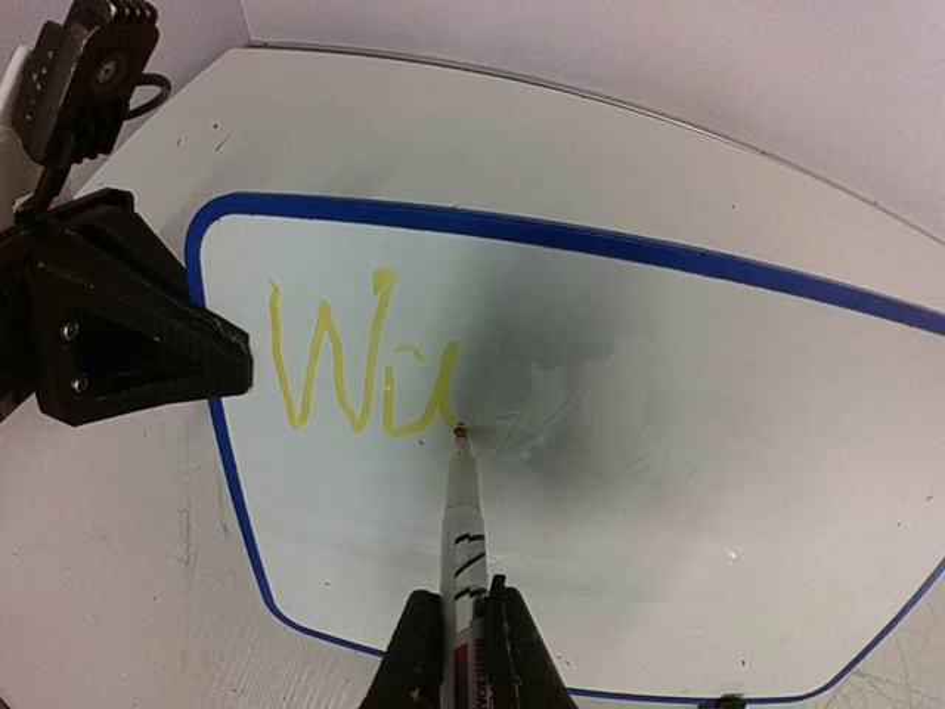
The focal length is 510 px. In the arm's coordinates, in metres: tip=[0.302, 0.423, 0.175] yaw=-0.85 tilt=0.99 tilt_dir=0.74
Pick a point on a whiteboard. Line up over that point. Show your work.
Whiteboard: at (679, 443)
Spot straight below the gripper: (476, 618)
Error right in the picture ≈ 0.060 m
Error up in the picture ≈ 0.043 m
Picture right, in the arm's axes = (cos(yaw), sin(yaw)) = (cos(-0.85), sin(-0.85)) = (0.660, -0.751)
Picture up, in the arm's axes = (-sin(yaw), cos(yaw)) = (0.751, 0.660)
Move = error right × picture right + error up × picture up = 0.060 × (0.660, -0.751) + 0.043 × (0.751, 0.660) = (0.072, -0.017) m
New position = tip + move = (0.302, 0.423) + (0.072, -0.017) = (0.374, 0.406) m
Length of the move = √(0.072² + (-0.017)²) = 0.074 m
Lined up before the move (within 0.02 m)? 0.074 ≥ 0.02, so no
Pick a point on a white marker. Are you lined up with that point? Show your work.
White marker: at (461, 519)
Spot straight below the gripper: (476, 618)
Error right in the picture ≈ -0.002 m
Error up in the picture ≈ 0.020 m
Picture right, in the arm's axes = (cos(yaw), sin(yaw)) = (cos(-0.85), sin(-0.85)) = (0.660, -0.751)
Picture up, in the arm's axes = (-sin(yaw), cos(yaw)) = (0.751, 0.660)
Move = error right × picture right + error up × picture up = -0.002 × (0.660, -0.751) + 0.020 × (0.751, 0.660) = (0.014, 0.015) m
New position = tip + move = (0.302, 0.423) + (0.014, 0.015) = (0.316, 0.438) m
Length of the move = √(0.014² + 0.015²) = 0.021 m
Lined up (within 0.02 m)? 0.021 ≥ 0.02, so no
